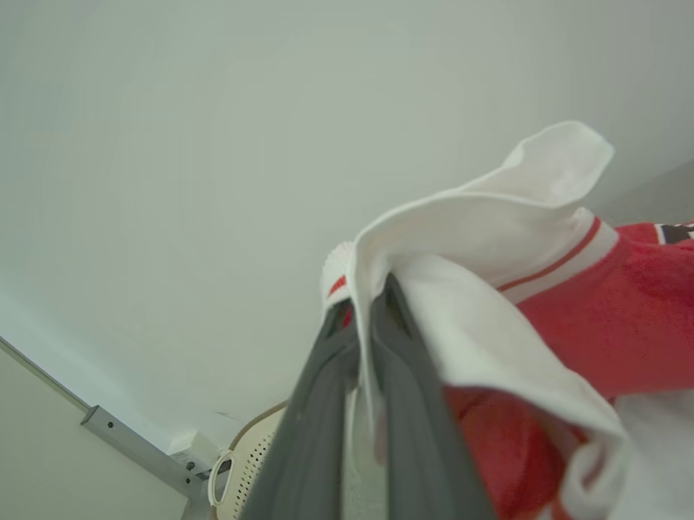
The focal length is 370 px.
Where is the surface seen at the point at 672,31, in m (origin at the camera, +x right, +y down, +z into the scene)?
(0.370, -0.260, 0.382)

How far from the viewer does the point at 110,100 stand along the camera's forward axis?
480 millimetres

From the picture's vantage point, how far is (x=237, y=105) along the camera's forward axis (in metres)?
0.469

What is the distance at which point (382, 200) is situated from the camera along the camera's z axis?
0.499 m

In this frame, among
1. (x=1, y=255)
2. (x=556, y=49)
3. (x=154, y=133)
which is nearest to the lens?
(x=556, y=49)

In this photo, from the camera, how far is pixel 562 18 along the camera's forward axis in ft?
1.292

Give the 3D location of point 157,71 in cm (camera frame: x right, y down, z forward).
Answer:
(-24.1, -24.0, 46.0)

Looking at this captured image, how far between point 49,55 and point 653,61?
74.6 centimetres

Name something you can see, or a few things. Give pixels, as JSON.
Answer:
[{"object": "white cloth", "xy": [480, 236]}]

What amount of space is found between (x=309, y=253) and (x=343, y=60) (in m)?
0.259

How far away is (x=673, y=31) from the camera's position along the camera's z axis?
0.381 meters

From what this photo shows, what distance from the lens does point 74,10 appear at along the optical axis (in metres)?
0.440

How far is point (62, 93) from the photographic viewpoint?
0.481 meters

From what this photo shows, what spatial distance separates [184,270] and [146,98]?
0.244 meters

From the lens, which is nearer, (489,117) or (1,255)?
(489,117)

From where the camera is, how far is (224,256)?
0.552 meters

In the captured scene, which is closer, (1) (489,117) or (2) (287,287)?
(1) (489,117)

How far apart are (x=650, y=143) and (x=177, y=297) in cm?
69.1
